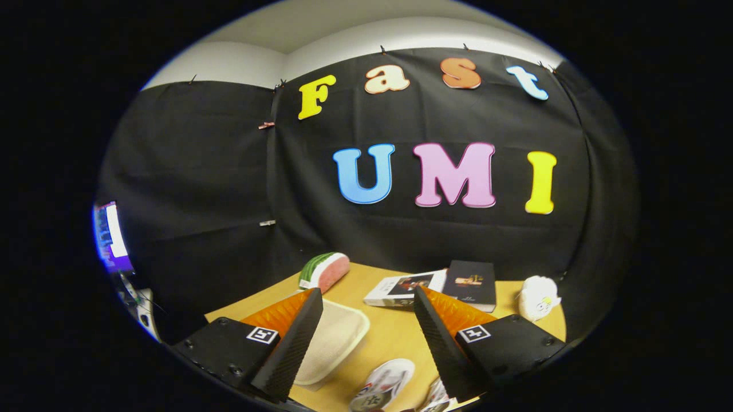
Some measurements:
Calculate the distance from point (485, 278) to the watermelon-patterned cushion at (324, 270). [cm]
about 58.0 cm
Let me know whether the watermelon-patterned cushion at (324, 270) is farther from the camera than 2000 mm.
no
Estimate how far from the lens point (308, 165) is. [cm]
about 100.9 cm
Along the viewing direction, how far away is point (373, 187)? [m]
about 0.898 m
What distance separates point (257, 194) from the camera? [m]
about 1.070 m
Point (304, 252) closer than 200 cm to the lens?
yes
